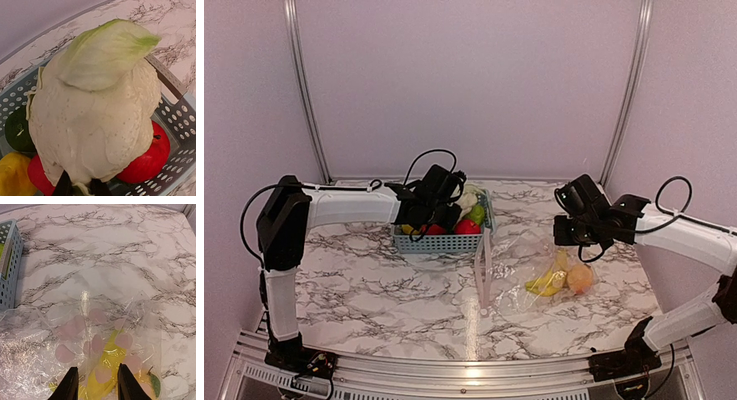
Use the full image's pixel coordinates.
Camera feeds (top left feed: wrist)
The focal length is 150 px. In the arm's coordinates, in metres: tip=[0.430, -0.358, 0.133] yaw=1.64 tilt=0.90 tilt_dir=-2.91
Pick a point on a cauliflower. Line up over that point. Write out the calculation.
Cauliflower: at (90, 118)
Where the gripper would land: (81, 171)
Error right in the image ≈ 0.013 m
Error up in the image ≈ 0.026 m
Image right, in the arm's axes = (cos(yaw), sin(yaw)) = (cos(1.64), sin(1.64)) = (-0.069, 0.998)
Image up, in the arm's axes = (-sin(yaw), cos(yaw)) = (-0.998, -0.069)
Move = error right × image right + error up × image up = 0.013 × (-0.069, 0.998) + 0.026 × (-0.998, -0.069) = (-0.027, 0.011) m
New position = tip + move = (0.430, -0.358) + (-0.027, 0.011) = (0.403, -0.347) m
Length of the move = √((-0.027)² + 0.011²) = 0.029 m
Lined up already (within 0.02 m)? 0.029 ≥ 0.02, so no
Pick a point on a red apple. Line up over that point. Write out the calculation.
Red apple: at (148, 159)
Where the gripper would land: (81, 171)
Error right in the image ≈ 0.054 m
Error up in the image ≈ 0.004 m
Image right, in the arm's axes = (cos(yaw), sin(yaw)) = (cos(1.64), sin(1.64)) = (-0.069, 0.998)
Image up, in the arm's axes = (-sin(yaw), cos(yaw)) = (-0.998, -0.069)
Move = error right × image right + error up × image up = 0.054 × (-0.069, 0.998) + 0.004 × (-0.998, -0.069) = (-0.008, 0.054) m
New position = tip + move = (0.430, -0.358) + (-0.008, 0.054) = (0.422, -0.304) m
Length of the move = √((-0.008)² + 0.054²) = 0.055 m
Lined up already (within 0.02 m)? 0.055 ≥ 0.02, so no
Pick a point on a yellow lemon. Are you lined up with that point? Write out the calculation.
Yellow lemon: at (10, 177)
Where the gripper would land: (81, 171)
Error right in the image ≈ -0.105 m
Error up in the image ≈ -0.017 m
Image right, in the arm's axes = (cos(yaw), sin(yaw)) = (cos(1.64), sin(1.64)) = (-0.069, 0.998)
Image up, in the arm's axes = (-sin(yaw), cos(yaw)) = (-0.998, -0.069)
Move = error right × image right + error up × image up = -0.105 × (-0.069, 0.998) + (-0.017) × (-0.998, -0.069) = (0.024, -0.104) m
New position = tip + move = (0.430, -0.358) + (0.024, -0.104) = (0.454, -0.462) m
Length of the move = √(0.024² + (-0.104)²) = 0.107 m
Lined up (within 0.02 m)? 0.107 ≥ 0.02, so no
